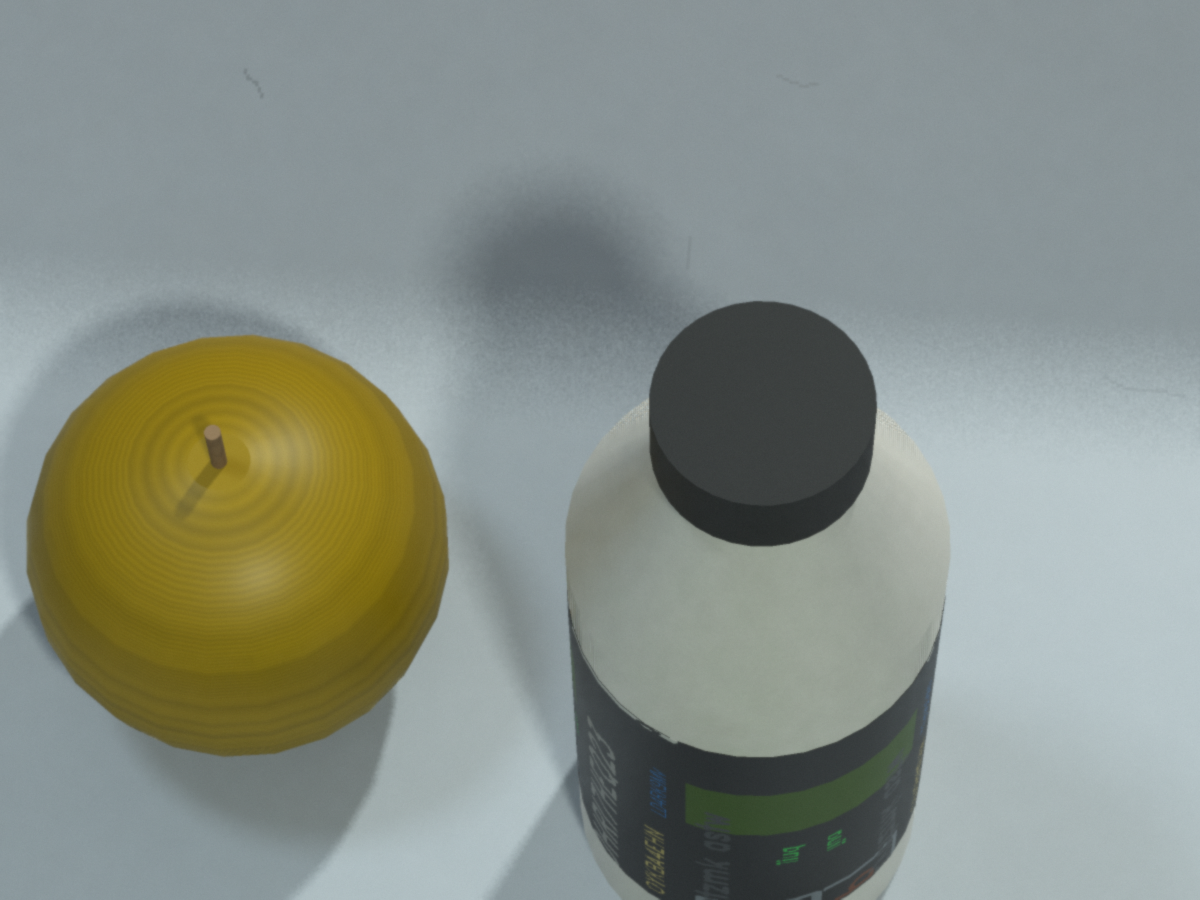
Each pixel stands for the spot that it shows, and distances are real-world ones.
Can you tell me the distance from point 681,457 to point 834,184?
19.0cm

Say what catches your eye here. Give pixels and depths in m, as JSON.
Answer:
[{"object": "bottle", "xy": [754, 620], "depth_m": 0.569}]

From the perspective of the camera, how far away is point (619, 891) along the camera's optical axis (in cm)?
67.2

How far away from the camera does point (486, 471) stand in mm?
708

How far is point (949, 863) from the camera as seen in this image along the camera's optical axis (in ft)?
2.219

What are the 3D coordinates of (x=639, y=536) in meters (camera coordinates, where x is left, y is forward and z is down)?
(-0.005, 0.572, 0.012)

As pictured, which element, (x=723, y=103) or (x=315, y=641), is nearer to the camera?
(x=315, y=641)

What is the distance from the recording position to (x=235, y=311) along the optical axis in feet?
2.369

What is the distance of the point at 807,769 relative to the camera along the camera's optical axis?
0.599 metres

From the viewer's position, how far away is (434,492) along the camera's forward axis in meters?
0.662

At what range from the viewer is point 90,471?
2.121 feet

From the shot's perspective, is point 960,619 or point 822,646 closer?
point 822,646

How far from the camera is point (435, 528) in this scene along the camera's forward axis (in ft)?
2.161

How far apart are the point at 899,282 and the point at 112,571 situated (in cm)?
15.7

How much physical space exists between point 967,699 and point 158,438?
0.142 meters

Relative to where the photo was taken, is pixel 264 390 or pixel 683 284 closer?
pixel 264 390

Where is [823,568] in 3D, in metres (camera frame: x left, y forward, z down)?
(-0.030, 0.566, 0.016)

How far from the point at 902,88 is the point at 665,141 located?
43 mm
